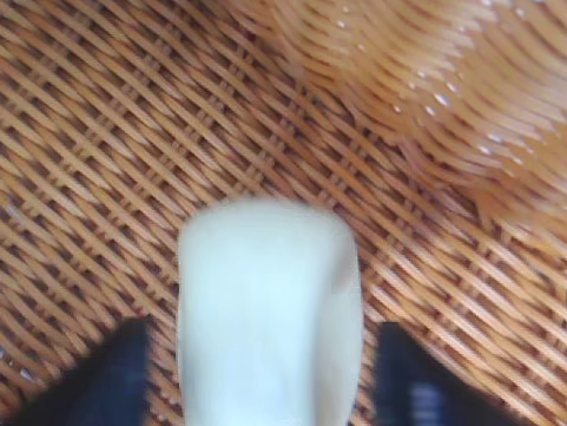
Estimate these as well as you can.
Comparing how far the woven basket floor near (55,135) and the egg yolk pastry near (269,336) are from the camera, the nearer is the egg yolk pastry.
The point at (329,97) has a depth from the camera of 16.3 cm.
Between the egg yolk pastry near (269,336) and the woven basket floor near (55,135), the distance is 8.8 cm.
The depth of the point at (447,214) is 16.2 cm.
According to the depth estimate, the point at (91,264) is 16.1 cm from the camera.
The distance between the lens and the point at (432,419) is 8.7 cm.
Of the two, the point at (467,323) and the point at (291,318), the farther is the point at (467,323).
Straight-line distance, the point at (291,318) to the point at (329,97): 7.0 cm.
